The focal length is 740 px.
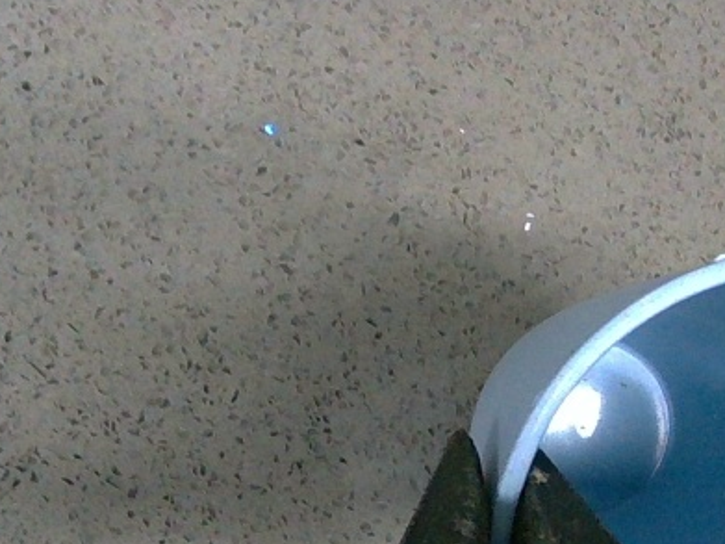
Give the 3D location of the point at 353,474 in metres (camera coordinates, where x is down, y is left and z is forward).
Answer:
(0.056, 0.002, 0.201)

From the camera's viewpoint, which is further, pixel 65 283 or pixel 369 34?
pixel 369 34

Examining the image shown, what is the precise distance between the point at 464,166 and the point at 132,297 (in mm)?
104

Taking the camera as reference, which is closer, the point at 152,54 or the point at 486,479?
the point at 486,479

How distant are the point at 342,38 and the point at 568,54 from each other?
7.4 cm

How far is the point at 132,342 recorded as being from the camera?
20.1cm

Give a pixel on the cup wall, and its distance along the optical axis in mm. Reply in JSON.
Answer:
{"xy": [512, 429], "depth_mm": 86}

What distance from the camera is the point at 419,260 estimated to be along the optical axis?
0.715ft

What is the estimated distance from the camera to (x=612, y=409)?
16.9cm

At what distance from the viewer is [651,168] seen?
0.24 meters

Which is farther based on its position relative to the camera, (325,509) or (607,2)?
(607,2)

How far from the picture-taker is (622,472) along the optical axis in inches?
6.67

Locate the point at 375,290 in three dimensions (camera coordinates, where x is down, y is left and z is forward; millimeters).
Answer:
(6, -4, 214)

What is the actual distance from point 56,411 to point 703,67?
0.23 m

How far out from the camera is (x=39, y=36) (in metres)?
0.22

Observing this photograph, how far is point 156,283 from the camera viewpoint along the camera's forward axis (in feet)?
0.68

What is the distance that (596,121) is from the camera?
0.780ft

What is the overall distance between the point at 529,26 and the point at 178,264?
0.14 meters
